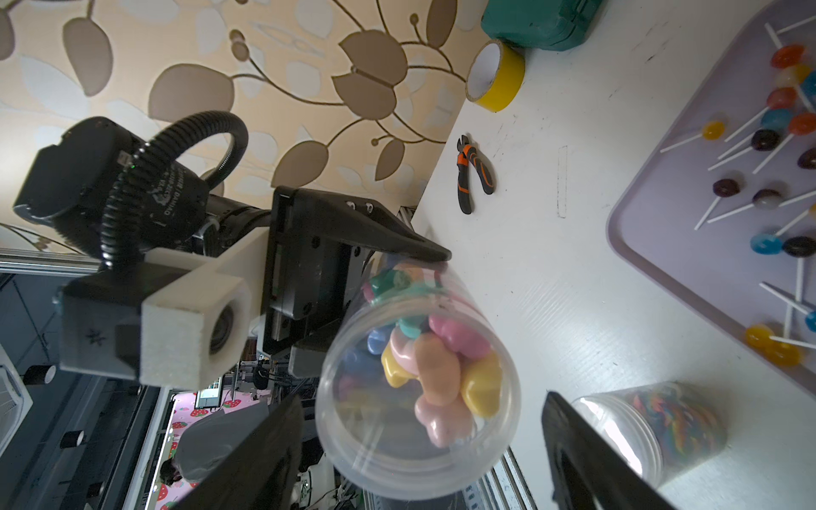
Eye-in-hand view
**If you cut the photo in half but wanted to keep the part of the green case at pixel 531,24, which half would you keep, left or right?**
Right

**If you stood in front of the camera facing into its lens, which hand would be on the side of the lilac tray at pixel 704,264: left or right?**
Left

